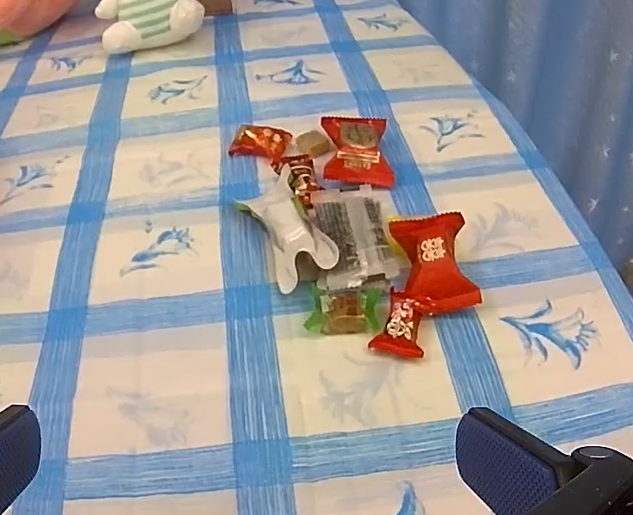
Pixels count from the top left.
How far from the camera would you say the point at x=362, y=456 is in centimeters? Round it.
31 cm.
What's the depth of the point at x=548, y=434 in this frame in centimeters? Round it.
31 cm.
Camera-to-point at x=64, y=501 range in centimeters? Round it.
29 cm.
